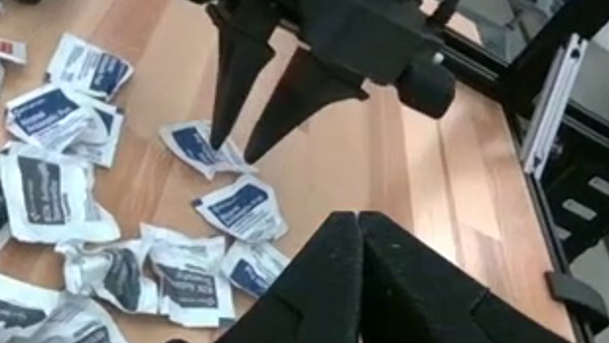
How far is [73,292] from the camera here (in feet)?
0.915

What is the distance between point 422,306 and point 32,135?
0.300 metres

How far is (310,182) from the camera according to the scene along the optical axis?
16.99 inches

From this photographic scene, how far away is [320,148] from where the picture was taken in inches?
18.19

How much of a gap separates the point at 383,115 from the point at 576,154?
300 millimetres

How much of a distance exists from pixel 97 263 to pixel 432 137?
0.346m

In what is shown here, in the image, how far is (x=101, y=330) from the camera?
277mm

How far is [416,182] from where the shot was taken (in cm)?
50.0

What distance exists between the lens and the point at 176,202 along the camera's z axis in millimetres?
357

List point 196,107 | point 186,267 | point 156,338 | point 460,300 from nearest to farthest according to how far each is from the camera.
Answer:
point 460,300, point 156,338, point 186,267, point 196,107

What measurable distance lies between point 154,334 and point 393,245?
22.7 centimetres

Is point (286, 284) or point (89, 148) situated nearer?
point (286, 284)

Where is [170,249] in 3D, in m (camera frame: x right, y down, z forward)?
(-0.068, 0.039, 0.326)

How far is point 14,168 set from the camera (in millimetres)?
300

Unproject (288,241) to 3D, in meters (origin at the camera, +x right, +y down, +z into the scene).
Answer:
(-0.009, 0.041, 0.383)

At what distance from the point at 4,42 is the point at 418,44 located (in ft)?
0.780

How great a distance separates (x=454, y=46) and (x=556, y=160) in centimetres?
17.8

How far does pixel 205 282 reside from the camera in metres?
0.325

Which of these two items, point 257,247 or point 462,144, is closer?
point 257,247

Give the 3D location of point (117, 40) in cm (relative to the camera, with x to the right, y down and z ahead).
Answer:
(-12.6, -8.8, 42.4)

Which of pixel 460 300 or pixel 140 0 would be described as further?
pixel 140 0

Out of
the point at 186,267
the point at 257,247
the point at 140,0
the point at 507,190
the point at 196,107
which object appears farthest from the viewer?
the point at 507,190

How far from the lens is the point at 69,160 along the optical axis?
0.324m
